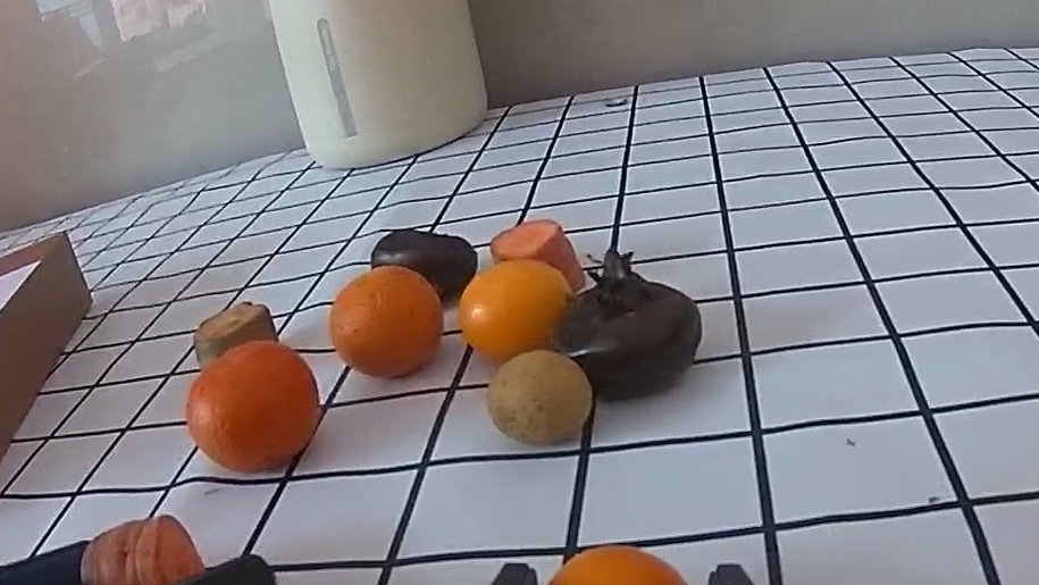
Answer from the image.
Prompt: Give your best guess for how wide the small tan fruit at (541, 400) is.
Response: ~2.7 centimetres

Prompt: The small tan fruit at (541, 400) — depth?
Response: ~22.3 centimetres

